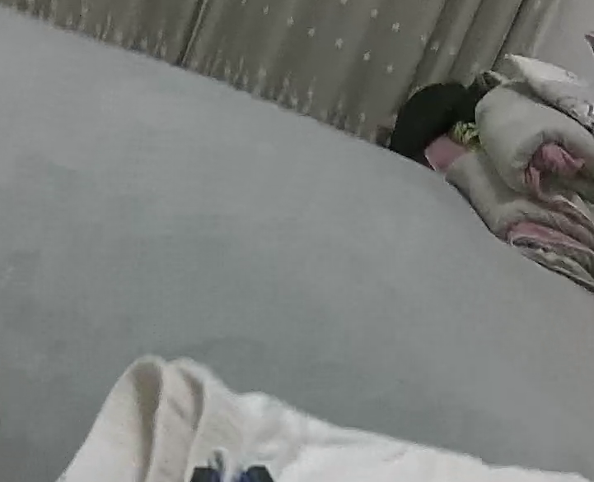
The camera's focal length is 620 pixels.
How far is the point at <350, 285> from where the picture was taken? approximately 47.6 centimetres
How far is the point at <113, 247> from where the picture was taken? approximately 35.5 centimetres
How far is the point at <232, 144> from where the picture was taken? approximately 77.9 centimetres
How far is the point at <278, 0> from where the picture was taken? approximately 239.1 centimetres
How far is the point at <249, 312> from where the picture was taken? approximately 35.2 centimetres
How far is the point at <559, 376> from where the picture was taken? approximately 51.3 centimetres
